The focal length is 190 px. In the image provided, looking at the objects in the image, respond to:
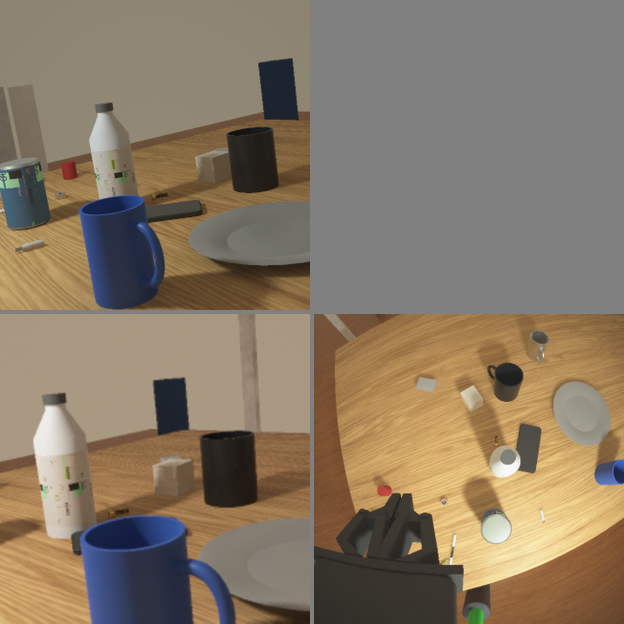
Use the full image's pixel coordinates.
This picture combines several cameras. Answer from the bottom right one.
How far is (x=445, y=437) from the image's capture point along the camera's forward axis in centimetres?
57.4

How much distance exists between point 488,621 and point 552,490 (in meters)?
1.207

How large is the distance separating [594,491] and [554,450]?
191mm

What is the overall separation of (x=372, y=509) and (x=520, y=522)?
46.4cm

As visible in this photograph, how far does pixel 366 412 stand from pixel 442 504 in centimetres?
42.6

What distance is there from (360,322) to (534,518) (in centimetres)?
241.1

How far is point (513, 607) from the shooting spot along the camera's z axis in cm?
111.2

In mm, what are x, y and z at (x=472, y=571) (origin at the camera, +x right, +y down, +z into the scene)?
(12, 312, 534)

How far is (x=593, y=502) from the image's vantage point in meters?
0.519

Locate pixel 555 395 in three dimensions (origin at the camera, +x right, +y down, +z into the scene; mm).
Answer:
(279, -228, 541)

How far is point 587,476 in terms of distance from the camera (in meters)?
0.528

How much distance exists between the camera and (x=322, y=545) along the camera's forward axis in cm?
126.2

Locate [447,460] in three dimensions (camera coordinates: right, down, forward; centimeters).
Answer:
(-6.3, -2.4, 56.7)

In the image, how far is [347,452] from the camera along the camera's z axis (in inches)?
23.61

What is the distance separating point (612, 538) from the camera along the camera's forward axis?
3.574ft

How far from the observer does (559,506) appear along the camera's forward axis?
0.529 metres

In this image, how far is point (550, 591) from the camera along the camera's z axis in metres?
1.100

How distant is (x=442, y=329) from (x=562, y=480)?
2.293 ft
